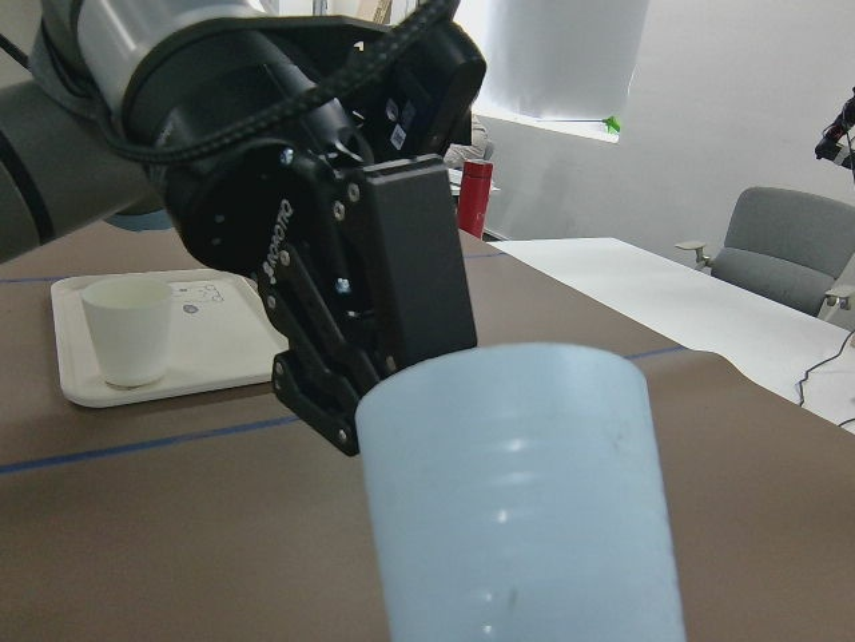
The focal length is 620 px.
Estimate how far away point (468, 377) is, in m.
0.148
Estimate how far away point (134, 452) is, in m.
0.482
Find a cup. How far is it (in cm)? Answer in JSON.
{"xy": [521, 494], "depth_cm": 13.9}
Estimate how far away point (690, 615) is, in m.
0.397
